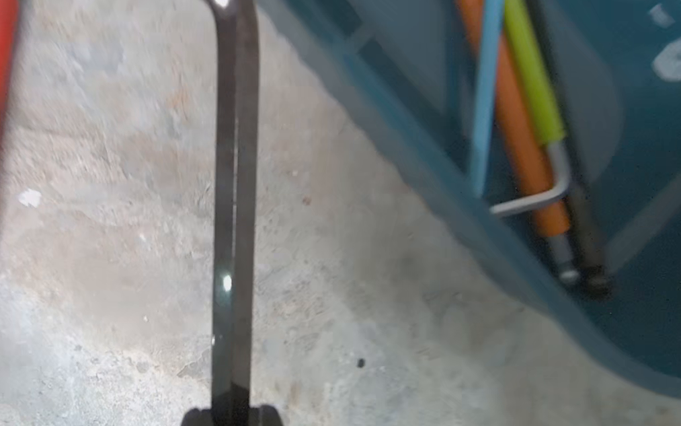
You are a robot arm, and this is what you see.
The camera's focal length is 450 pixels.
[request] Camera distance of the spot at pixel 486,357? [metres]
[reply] 0.226 m
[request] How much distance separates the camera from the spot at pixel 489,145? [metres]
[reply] 0.214 m
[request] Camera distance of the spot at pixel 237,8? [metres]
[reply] 0.081 m
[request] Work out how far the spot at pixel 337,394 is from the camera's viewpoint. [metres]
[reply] 0.210 m
